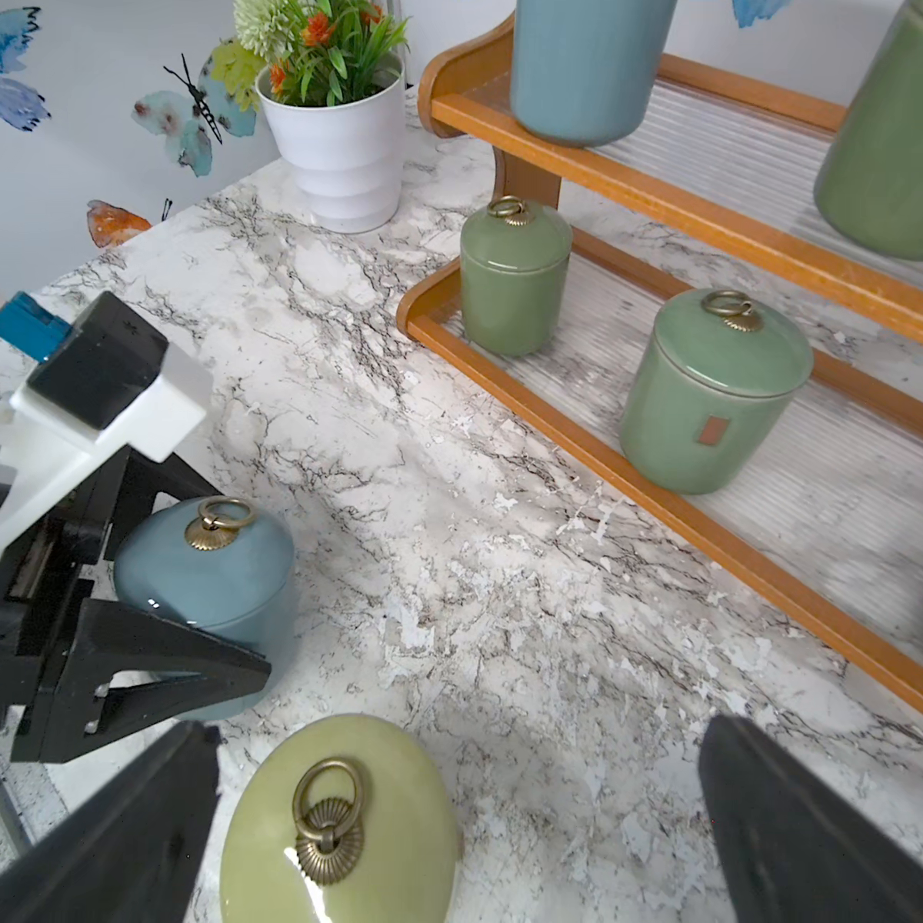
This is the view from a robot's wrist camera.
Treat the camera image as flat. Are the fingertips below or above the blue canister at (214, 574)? In the camera image, the fingertips are below the blue canister at (214, 574).
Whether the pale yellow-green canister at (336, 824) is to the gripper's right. No.
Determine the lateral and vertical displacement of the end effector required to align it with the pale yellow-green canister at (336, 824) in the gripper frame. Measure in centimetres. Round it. Shift 4 cm to the left and 8 cm down.
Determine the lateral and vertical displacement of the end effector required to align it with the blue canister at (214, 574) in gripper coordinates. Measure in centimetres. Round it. The sideways and vertical offset from the gripper's axis to the blue canister at (214, 574) is 10 cm to the left and 5 cm down.
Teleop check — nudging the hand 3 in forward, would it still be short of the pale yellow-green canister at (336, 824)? No.
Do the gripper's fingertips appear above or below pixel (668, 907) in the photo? In the photo, the gripper's fingertips are above pixel (668, 907).
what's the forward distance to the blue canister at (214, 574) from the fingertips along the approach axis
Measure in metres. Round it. 0.11 m ahead.
